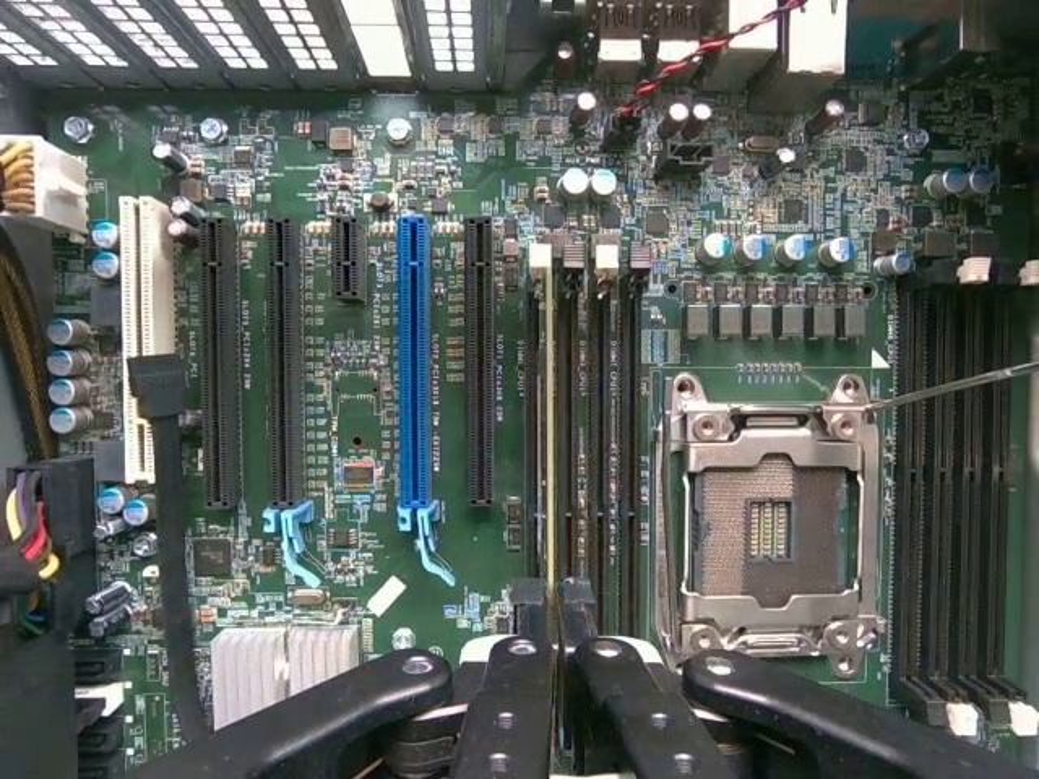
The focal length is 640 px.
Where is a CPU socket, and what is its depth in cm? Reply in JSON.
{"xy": [773, 563], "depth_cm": 21.3}
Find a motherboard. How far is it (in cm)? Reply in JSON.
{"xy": [499, 340], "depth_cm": 21.0}
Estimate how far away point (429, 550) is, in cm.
20.2
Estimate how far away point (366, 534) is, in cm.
21.0
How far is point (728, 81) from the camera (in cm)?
20.2
